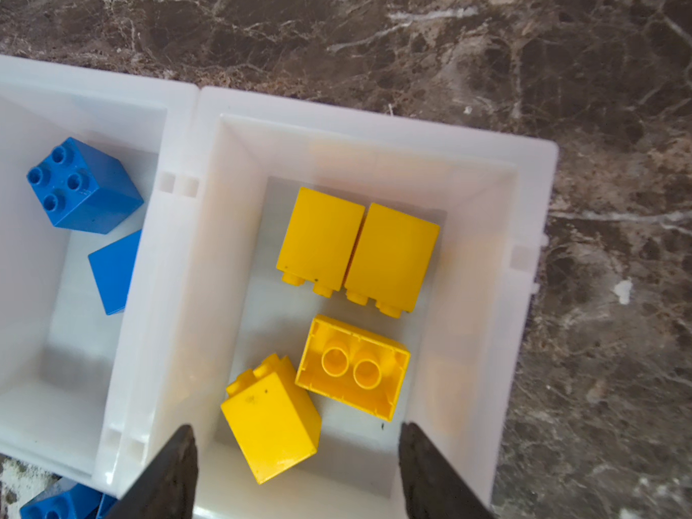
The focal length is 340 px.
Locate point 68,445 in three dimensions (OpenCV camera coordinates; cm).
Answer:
(-13.5, 8.5, 15.1)

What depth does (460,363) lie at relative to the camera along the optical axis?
129 mm

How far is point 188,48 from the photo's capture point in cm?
19.7

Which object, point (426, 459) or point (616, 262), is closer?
point (426, 459)

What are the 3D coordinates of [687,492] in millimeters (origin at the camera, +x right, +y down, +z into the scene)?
(157, 102, 190)

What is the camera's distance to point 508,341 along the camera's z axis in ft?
0.37

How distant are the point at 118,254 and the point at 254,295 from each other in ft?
0.24

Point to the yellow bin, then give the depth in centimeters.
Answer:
(530, 208), 11.4 centimeters

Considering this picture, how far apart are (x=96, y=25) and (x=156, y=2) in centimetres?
4.3

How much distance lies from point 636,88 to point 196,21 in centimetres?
24.3

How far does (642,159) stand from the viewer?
19.3 cm

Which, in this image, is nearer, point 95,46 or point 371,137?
point 371,137

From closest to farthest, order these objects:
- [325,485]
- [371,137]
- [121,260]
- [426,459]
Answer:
[426,459], [371,137], [121,260], [325,485]

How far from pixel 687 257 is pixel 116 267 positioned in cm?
28.0

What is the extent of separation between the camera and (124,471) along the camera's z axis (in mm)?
113

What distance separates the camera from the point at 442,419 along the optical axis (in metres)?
0.14

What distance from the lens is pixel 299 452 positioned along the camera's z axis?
157 mm

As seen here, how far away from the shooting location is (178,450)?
0.08 metres
